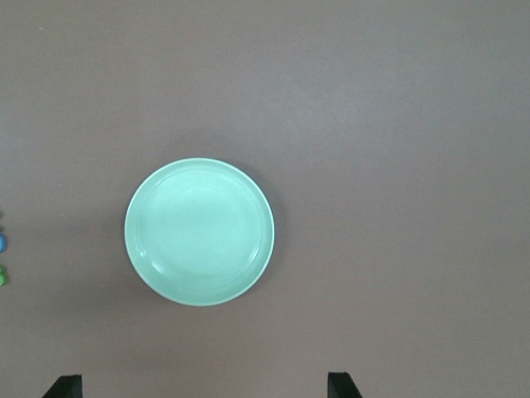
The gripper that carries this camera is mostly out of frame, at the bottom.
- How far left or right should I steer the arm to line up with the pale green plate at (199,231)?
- 3.1cm to the left.
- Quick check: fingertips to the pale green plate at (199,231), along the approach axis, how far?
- Approx. 41.0cm.
